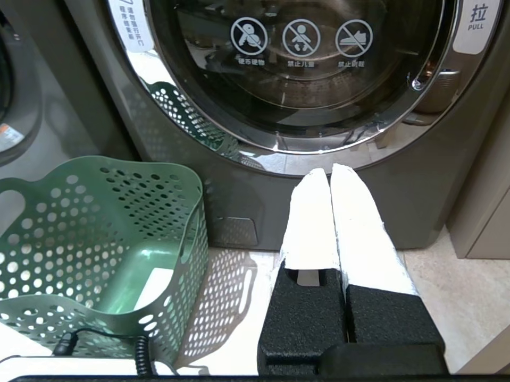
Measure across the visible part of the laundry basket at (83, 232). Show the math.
Real span ≈ 32.7 cm
Edge pixels: (71, 330), (93, 156)
Apparent span = √((93 − 71)² + (330 − 156)²) = 175 px
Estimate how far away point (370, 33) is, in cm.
48.0
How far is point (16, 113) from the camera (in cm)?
64.4
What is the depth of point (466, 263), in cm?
86.2
